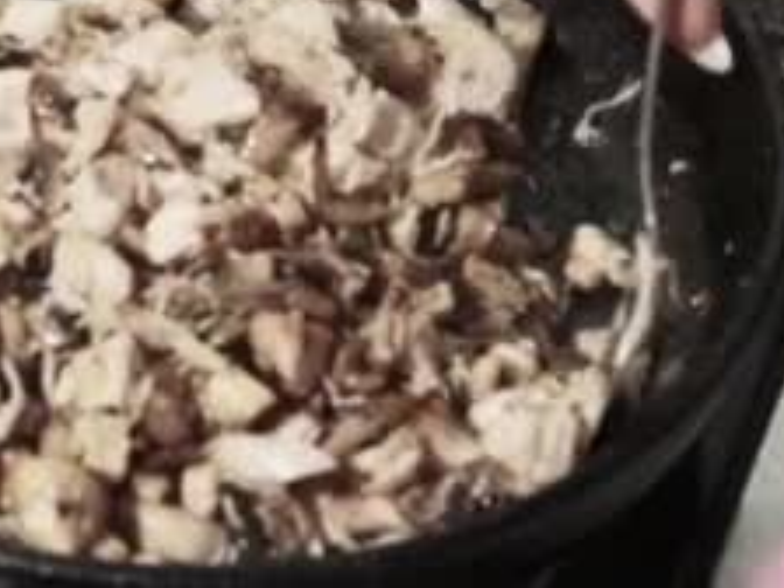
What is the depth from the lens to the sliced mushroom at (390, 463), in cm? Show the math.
Opposite edges: (356, 483), (423, 443)
True span parallel to the image plane ≈ 2.0 cm
Span in the image = √((423 − 356)² + (483 − 443)²) = 78 px
Focal length ≈ 2800 px
Distance = focal length × true span / span in the image = 2800 × 2.0 / 78 = 71.8 cm
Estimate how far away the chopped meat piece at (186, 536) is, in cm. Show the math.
Opposite edges: (136, 532), (227, 538)
True span parallel to the image plane ≈ 2.3 cm
Span in the image = √((227 − 136)² + (538 − 532)²) = 91 px
Distance = focal length × true span / span in the image = 2800 × 2.3 / 91 = 70.8 cm
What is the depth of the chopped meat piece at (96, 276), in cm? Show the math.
Opposite edges: (51, 257), (133, 290)
True span parallel to the image plane ≈ 2.4 cm
Span in the image = √((133 − 51)² + (290 − 257)²) = 88 px
Distance = focal length × true span / span in the image = 2800 × 2.4 / 88 = 76.4 cm
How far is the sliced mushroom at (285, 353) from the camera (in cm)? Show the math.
Opposite edges: (247, 341), (335, 341)
True span parallel to the image plane ≈ 2.3 cm
Span in the image = 335 − 247 = 88 px
Distance = focal length × true span / span in the image = 2800 × 2.3 / 88 = 73.2 cm
